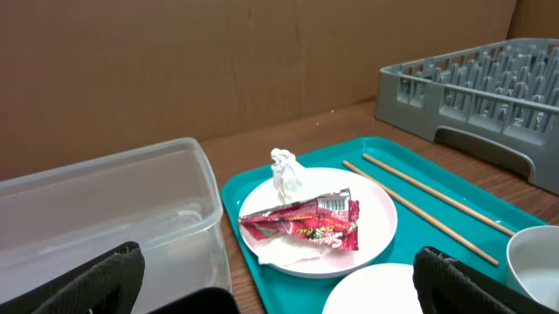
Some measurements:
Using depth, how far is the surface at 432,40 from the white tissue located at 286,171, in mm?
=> 637 mm.
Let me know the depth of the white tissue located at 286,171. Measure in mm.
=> 321 mm.
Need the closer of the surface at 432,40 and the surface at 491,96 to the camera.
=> The surface at 491,96.
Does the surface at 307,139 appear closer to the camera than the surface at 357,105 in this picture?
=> Yes.
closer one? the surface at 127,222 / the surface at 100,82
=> The surface at 127,222.
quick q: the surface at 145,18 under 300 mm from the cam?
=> No.
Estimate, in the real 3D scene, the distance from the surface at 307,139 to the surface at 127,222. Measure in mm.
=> 344 mm.
